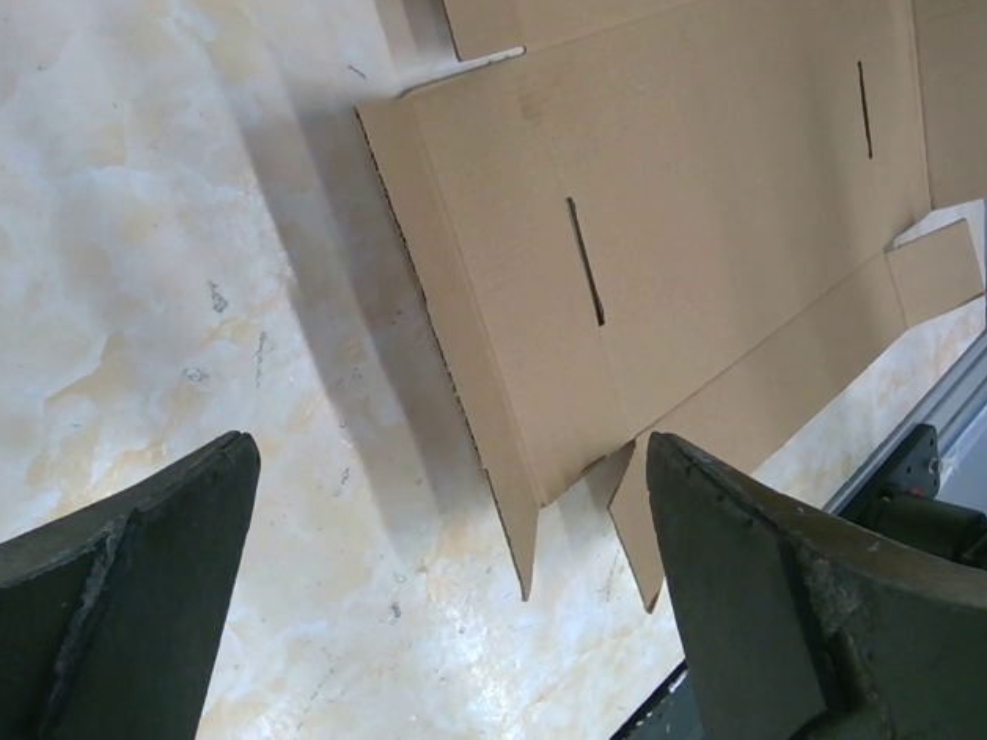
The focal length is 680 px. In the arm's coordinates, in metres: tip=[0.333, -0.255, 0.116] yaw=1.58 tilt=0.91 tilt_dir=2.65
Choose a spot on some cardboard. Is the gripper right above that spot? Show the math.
Cardboard: at (657, 183)
Where the gripper would land: (291, 391)
Gap right in the image ≈ 0.183 m
Gap up in the image ≈ 0.087 m
Image right, in the arm's axes = (cos(yaw), sin(yaw)) = (cos(1.58), sin(1.58)) = (-0.009, 1.000)
Image up, in the arm's axes = (-sin(yaw), cos(yaw)) = (-1.000, -0.009)
Move = gap right * image right + gap up * image up = 0.183 * (-0.009, 1.000) + 0.087 * (-1.000, -0.009) = (-0.089, 0.182) m
Target = tip + move = (0.333, -0.255) + (-0.089, 0.182) = (0.244, -0.073) m
Length of the move = sqrt((-0.089)^2 + 0.182^2) = 0.203 m
Lined up (within 0.02 m)? 0.203 >= 0.02, so no
